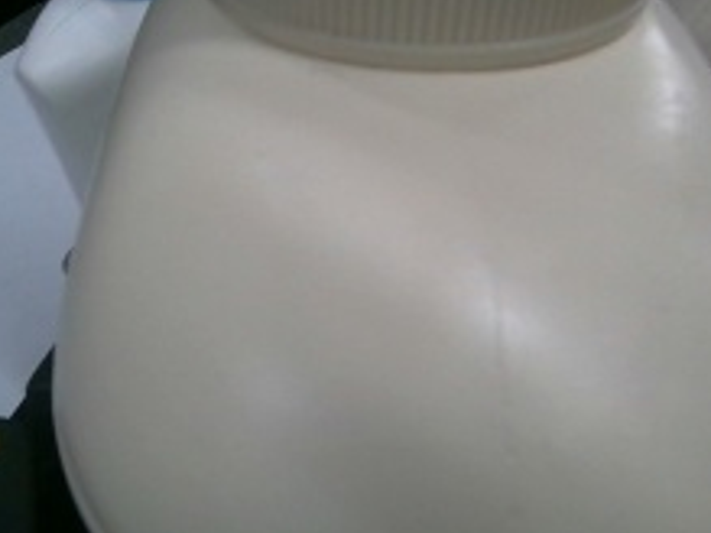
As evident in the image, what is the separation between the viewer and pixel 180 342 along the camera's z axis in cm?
6.1

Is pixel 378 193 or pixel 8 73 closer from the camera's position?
pixel 378 193

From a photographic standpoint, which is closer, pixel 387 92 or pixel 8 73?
pixel 387 92

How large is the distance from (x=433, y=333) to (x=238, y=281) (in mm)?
17

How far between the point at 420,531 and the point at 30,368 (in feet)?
1.176

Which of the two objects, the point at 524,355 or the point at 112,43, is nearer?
the point at 524,355

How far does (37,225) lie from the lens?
0.426 meters

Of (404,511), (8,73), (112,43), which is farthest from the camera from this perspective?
(8,73)

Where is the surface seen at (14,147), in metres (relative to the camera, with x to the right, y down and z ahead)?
(-0.234, -0.081, 0.467)

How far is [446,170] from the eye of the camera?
0.214 ft

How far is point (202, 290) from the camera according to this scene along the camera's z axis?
0.062m

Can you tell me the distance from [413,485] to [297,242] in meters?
0.022

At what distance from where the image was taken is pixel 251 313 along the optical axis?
6.0 centimetres

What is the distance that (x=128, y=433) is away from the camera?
6.2cm

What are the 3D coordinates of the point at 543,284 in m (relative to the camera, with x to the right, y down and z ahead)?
(0.016, 0.002, 0.062)

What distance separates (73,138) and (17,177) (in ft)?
0.835

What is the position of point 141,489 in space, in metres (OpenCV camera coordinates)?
(-0.019, 0.020, 0.061)

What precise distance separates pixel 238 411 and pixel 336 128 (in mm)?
27

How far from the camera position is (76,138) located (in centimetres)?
23.1

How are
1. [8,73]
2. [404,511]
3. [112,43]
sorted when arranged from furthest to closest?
[8,73] > [112,43] > [404,511]

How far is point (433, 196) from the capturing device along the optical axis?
64 millimetres

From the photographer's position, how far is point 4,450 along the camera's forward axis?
2.94 inches
